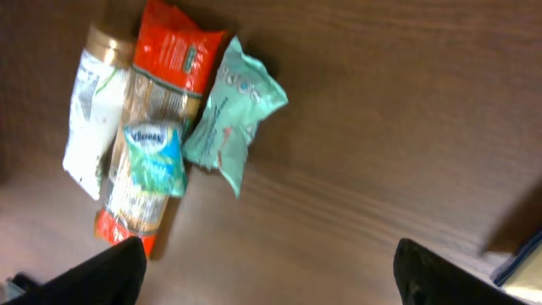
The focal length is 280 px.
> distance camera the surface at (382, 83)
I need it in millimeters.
226 mm
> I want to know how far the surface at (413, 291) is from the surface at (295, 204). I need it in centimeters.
19.2 cm
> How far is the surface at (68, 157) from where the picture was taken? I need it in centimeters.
36.1 cm
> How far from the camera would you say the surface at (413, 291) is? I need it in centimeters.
8.4 cm
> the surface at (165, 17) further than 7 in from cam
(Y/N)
Y
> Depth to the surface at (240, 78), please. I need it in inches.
9.1 in
